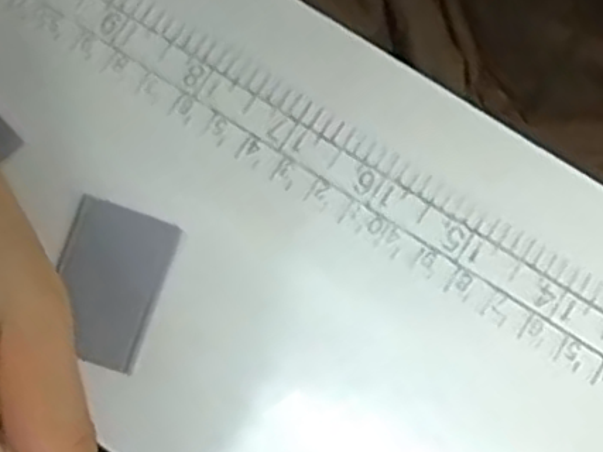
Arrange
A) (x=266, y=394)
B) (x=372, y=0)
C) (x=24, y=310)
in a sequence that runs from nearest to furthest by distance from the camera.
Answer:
(x=24, y=310) < (x=266, y=394) < (x=372, y=0)

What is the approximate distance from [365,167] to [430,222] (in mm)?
21

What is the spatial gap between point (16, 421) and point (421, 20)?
34.7 cm

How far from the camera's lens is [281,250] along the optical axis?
214mm

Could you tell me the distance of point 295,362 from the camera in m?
0.209

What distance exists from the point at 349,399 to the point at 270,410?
1.9 centimetres

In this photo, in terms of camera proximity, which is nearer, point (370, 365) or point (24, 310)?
point (24, 310)

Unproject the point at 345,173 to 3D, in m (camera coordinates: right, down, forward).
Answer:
(0.011, -0.013, 0.218)

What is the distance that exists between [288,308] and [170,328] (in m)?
0.029

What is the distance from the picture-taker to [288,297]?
212mm

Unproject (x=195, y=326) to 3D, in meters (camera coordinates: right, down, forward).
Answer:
(-0.026, 0.024, 0.209)

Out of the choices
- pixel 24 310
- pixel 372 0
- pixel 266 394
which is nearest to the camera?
pixel 24 310

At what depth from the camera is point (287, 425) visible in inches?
8.13

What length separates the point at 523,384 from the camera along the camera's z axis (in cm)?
21.1

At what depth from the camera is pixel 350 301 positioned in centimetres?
21.2

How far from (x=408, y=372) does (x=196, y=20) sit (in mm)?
104

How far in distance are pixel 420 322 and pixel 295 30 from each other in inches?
3.17

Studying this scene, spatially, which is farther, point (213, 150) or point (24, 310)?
point (213, 150)

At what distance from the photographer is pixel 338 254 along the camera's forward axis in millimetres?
214

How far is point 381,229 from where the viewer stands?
0.216 metres

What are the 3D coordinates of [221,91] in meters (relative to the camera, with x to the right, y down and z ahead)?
(-0.021, -0.034, 0.220)

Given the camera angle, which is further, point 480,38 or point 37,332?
point 480,38

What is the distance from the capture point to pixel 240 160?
0.217 metres
